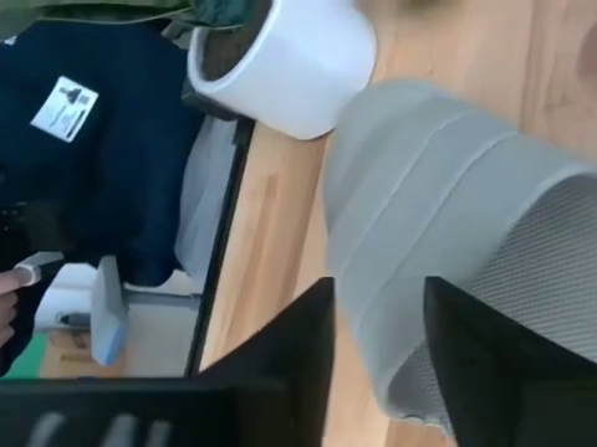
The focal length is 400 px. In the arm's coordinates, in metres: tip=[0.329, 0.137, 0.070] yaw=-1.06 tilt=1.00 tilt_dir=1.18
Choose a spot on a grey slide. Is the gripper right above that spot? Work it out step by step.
Grey slide: at (464, 204)
Where the gripper would land: (506, 319)
Gap right in the picture ≈ 0.020 m, after correcting for the viewing angle (in raw pixels, the point is left of the landing spot)
Gap up in the picture ≈ 0.025 m
Picture right, in the arm's axes = (cos(yaw), sin(yaw)) = (cos(-1.06), sin(-1.06)) = (0.489, -0.872)
Picture up, in the arm's axes = (-sin(yaw), cos(yaw)) = (0.872, 0.489)
Move = gap right · picture right + gap up · picture up = 0.020 · (0.489, -0.872) + 0.025 · (0.872, 0.489) = (0.032, -0.005) m
Goal = tip + move = (0.329, 0.137) + (0.032, -0.005) = (0.361, 0.132) m
Distance to move = √(0.032² + (-0.005)²) = 0.032 m
Lined up (within 0.02 m)? 0.032 ≥ 0.02, so no
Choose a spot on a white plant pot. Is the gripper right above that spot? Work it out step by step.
White plant pot: at (290, 86)
Where the gripper would land: (506, 319)
Gap right in the picture ≈ -0.081 m
Gap up in the picture ≈ 0.129 m
Picture right, in the arm's axes = (cos(yaw), sin(yaw)) = (cos(-1.06), sin(-1.06)) = (0.489, -0.872)
Picture up, in the arm's axes = (-sin(yaw), cos(yaw)) = (0.872, 0.489)
Move = gap right · picture right + gap up · picture up = -0.081 · (0.489, -0.872) + 0.129 · (0.872, 0.489) = (0.073, 0.134) m
Goal = tip + move = (0.329, 0.137) + (0.073, 0.134) = (0.402, 0.271) m
Distance to move = √(0.073² + 0.134²) = 0.153 m
Lined up (within 0.02 m)? 0.153 ≥ 0.02, so no
